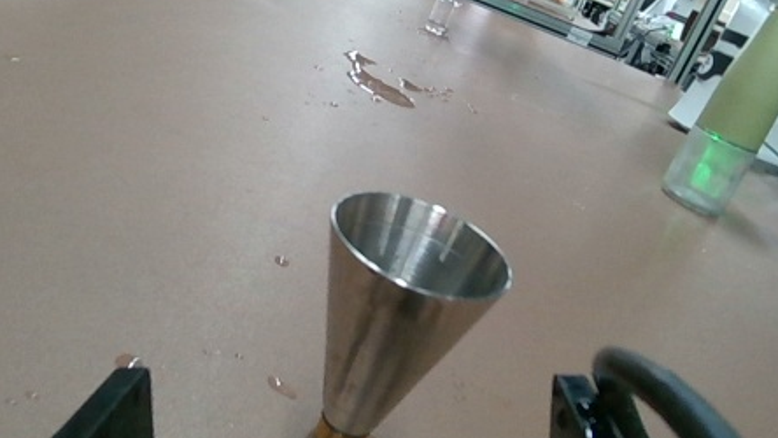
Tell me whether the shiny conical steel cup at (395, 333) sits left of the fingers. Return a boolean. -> False
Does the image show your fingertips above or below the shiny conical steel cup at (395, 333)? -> Below
